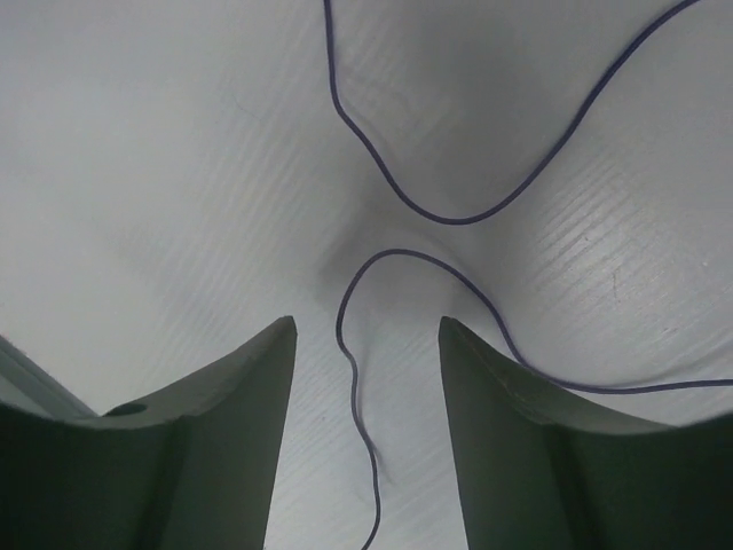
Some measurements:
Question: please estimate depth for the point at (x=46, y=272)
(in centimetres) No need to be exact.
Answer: 19 centimetres

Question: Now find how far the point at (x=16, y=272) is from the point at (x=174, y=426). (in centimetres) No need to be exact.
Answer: 18 centimetres

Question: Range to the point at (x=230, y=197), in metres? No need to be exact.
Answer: 0.16 metres

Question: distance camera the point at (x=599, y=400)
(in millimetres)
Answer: 159 millimetres

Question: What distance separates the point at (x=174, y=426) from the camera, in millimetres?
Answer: 62 millimetres

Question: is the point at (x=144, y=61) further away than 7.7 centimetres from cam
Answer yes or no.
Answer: Yes

